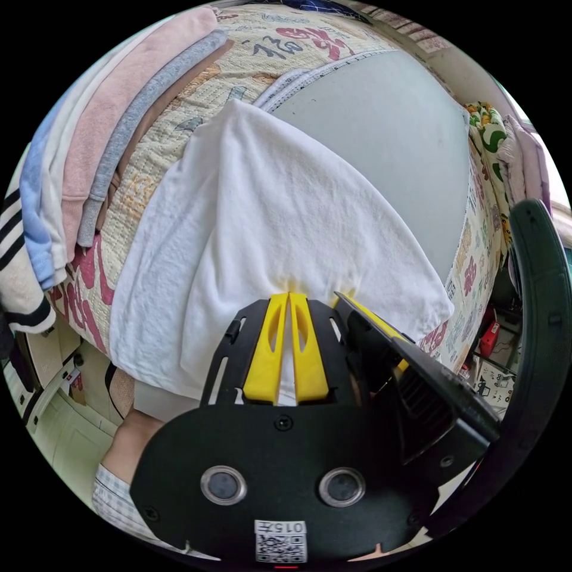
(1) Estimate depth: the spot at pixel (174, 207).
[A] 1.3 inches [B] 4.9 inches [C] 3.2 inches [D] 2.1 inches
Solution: B
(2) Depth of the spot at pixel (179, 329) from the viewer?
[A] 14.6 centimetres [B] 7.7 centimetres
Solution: A
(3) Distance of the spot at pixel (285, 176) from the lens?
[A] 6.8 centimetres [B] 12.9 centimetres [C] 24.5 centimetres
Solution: B
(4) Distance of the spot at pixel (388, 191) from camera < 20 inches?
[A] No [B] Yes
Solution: B
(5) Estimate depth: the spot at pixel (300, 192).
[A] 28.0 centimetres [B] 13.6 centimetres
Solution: B
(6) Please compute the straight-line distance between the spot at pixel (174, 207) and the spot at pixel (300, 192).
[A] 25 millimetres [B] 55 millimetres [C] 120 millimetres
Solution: C
